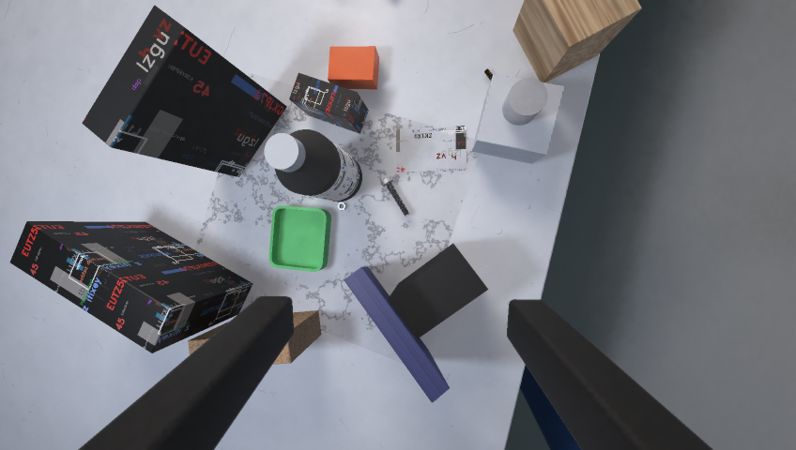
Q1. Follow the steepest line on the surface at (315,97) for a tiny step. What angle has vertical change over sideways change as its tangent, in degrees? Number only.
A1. 0

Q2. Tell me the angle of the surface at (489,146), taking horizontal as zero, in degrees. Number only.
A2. 89

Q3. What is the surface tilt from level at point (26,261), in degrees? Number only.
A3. 0

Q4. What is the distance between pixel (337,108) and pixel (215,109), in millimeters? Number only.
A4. 123

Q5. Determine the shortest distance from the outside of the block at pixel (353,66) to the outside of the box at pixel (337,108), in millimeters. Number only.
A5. 12

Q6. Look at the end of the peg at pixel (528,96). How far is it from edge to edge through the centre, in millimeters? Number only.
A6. 35

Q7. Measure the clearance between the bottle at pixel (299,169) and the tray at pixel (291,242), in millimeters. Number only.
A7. 14

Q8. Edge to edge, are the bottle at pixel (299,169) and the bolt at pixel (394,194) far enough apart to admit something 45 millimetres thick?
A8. No.

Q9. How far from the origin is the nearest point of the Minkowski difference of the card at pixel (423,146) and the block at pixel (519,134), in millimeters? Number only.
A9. 6

